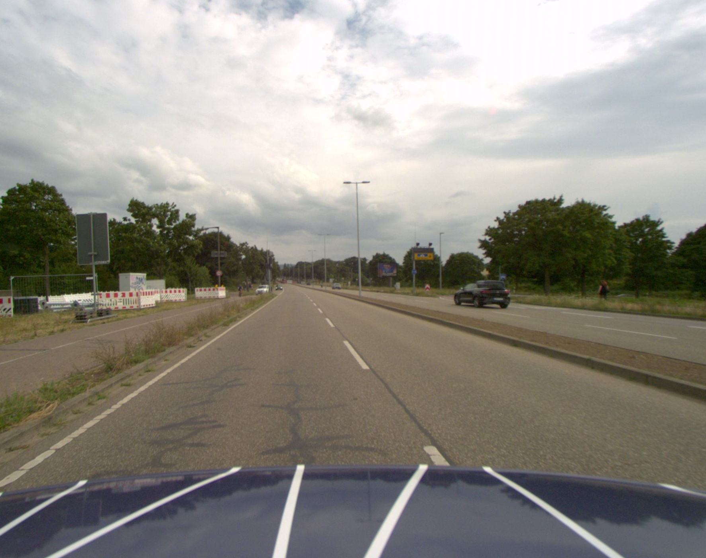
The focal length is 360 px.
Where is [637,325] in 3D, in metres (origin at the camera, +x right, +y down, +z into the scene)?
(11.04, 1.87, 16.29)

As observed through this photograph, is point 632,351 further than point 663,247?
No

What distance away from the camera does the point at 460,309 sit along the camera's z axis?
23351mm

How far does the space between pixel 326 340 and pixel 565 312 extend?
18.3 m

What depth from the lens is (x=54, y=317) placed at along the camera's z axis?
14.0 metres

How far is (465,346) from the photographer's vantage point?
9579 mm

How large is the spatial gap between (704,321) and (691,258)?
54.4 metres

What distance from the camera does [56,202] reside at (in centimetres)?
3174

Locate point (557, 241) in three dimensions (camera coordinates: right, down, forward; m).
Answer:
(26.56, -4.90, 53.47)

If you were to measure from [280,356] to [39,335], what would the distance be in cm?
809

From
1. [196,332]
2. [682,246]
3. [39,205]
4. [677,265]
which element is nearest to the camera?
[196,332]

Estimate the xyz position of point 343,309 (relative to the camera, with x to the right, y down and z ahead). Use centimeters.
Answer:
(-86, 188, 2272)

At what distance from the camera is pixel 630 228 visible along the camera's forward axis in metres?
62.9

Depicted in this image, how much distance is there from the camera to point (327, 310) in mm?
21571

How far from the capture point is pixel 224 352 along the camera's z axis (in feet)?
27.5

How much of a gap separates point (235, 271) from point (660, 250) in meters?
68.0

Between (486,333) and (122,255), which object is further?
(122,255)

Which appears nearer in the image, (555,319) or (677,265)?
(555,319)

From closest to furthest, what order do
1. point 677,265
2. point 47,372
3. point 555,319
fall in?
point 47,372 < point 555,319 < point 677,265

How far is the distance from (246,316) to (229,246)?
186 ft

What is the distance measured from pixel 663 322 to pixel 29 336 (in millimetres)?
24874

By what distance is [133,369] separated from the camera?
605 cm

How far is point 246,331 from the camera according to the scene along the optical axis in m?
12.2
